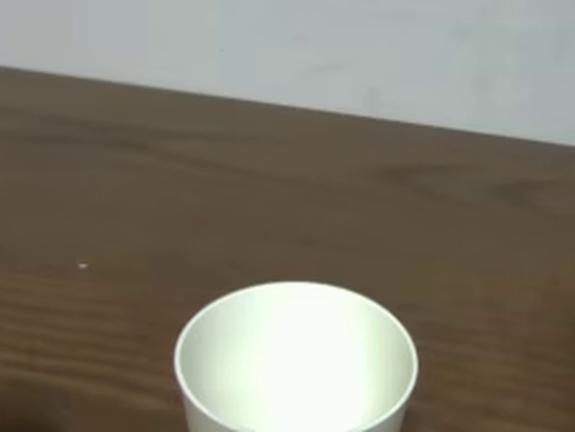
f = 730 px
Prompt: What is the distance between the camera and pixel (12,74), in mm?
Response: around 649 millimeters

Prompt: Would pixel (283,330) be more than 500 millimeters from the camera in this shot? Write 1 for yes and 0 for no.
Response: 0

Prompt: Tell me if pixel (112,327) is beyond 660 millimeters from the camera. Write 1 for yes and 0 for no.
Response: 0

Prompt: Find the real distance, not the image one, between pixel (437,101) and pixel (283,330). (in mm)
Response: around 354 millimeters

